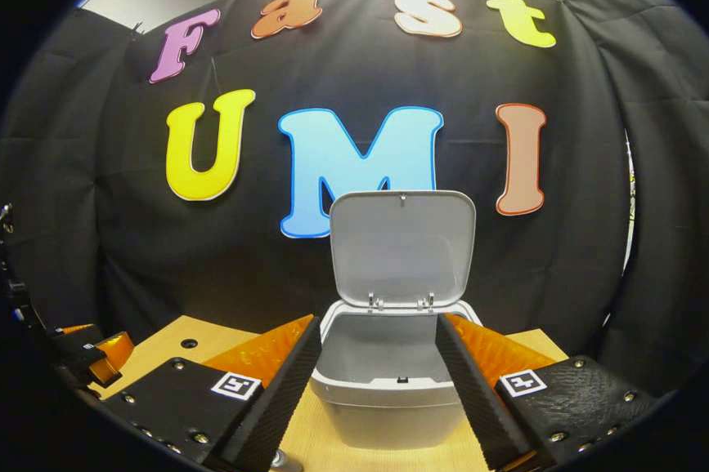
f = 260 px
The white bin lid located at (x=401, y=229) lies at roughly 32.4 centimetres from the camera.
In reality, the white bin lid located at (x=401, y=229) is 18.5 centimetres wide.
